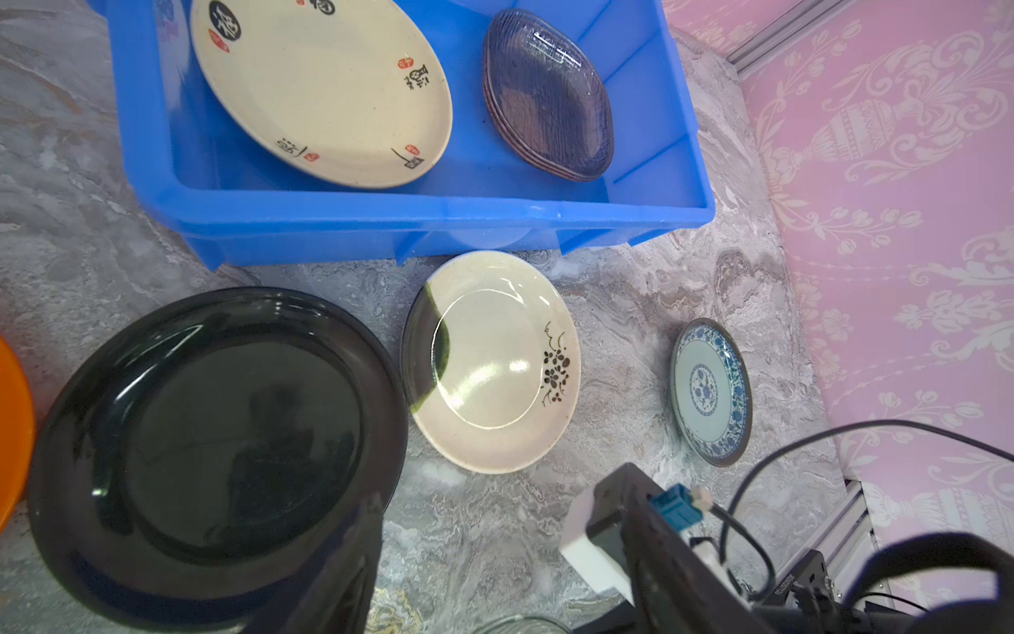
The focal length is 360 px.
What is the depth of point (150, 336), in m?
0.16
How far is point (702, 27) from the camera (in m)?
0.60
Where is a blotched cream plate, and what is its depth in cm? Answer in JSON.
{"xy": [325, 73], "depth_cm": 23.7}
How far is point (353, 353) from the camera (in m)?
0.21
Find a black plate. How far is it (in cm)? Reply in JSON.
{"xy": [227, 428], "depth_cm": 18.1}
